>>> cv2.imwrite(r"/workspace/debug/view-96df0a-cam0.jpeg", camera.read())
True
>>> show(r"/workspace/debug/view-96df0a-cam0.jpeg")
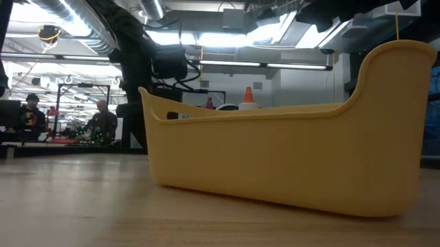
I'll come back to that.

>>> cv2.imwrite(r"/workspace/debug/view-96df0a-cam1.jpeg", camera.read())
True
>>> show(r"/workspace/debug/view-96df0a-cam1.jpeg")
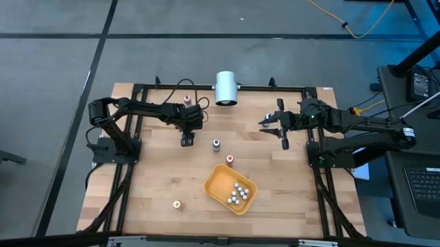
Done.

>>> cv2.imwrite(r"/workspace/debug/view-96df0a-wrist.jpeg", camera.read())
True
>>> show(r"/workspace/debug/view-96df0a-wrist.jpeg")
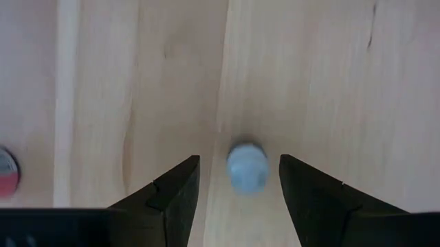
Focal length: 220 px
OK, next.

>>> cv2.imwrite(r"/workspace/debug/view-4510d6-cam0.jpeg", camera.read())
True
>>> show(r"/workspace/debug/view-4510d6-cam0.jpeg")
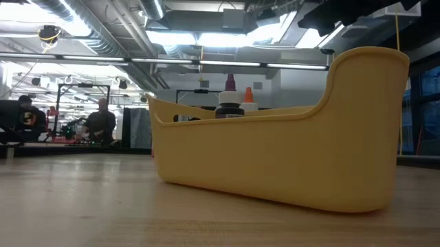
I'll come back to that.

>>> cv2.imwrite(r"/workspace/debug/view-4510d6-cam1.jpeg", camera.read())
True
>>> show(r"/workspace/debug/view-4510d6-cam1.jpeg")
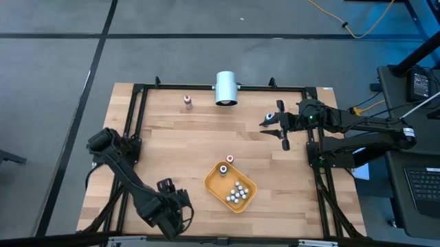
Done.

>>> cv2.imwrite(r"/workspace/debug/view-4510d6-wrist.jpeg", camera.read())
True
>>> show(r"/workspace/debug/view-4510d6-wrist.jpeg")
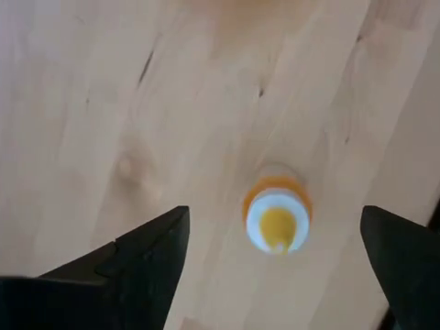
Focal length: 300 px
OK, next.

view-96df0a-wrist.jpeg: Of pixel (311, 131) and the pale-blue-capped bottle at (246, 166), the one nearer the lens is the pale-blue-capped bottle at (246, 166).
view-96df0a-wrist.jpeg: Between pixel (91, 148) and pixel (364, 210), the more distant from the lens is pixel (91, 148).
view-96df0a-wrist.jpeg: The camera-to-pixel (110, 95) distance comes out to 12.9 cm.
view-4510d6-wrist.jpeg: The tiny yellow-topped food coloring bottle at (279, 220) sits 13.0 cm from the camera.
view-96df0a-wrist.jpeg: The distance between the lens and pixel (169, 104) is 12.7 cm.
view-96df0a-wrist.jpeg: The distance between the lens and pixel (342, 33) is 11.7 cm.
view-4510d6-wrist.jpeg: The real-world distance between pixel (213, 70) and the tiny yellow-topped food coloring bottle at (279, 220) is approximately 13.9 cm.
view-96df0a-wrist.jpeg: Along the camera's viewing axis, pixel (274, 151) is 12.6 cm out.
